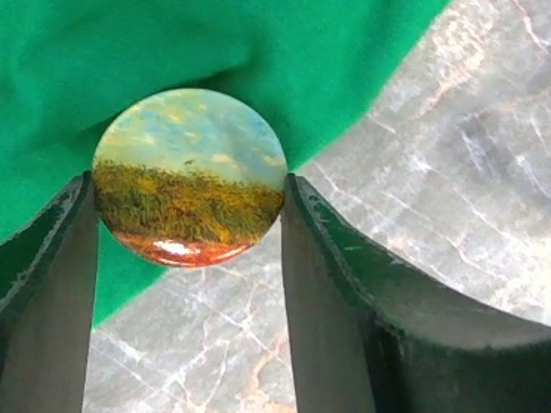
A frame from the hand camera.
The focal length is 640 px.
Can I get the width of the brooch at column 190, row 178?
Answer: 1.6 inches
From where this photo was taken, how far away is the brooch at column 190, row 178?
Answer: 5.5 inches
